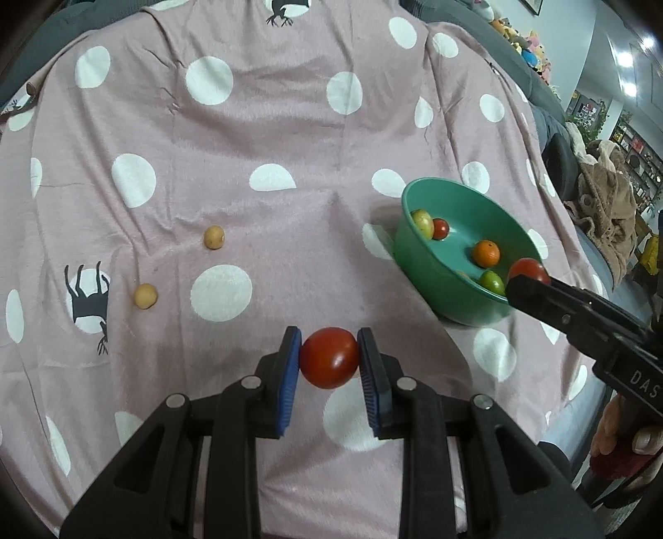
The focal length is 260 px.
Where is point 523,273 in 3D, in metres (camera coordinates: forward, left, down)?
(0.109, -0.104, 0.001)

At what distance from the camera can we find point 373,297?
25.1 cm

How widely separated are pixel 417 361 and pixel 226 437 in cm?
18.4

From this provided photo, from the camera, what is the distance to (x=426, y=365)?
19.5 centimetres

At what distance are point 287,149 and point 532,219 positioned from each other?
1.667 ft

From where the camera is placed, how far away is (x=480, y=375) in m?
0.212

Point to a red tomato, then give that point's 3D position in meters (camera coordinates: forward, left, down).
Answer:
(330, 358), at (0.103, 0.001, 0.036)

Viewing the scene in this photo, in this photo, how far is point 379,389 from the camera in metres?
0.075

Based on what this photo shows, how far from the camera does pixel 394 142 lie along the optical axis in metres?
0.420

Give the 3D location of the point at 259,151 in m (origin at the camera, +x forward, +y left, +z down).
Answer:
(0.320, 0.101, -0.168)

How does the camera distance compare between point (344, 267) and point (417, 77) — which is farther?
point (417, 77)

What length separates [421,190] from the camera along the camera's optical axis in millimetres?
301

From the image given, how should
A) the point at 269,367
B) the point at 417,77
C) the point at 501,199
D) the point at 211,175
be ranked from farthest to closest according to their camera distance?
the point at 501,199 > the point at 417,77 > the point at 211,175 > the point at 269,367

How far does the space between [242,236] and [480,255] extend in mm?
315

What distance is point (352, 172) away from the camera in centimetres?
40.0

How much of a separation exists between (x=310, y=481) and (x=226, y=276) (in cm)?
21.2

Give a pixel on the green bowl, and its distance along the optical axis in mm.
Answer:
[427,265], 214 mm

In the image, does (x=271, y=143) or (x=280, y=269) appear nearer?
(x=280, y=269)

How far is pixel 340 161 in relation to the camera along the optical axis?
1.263ft
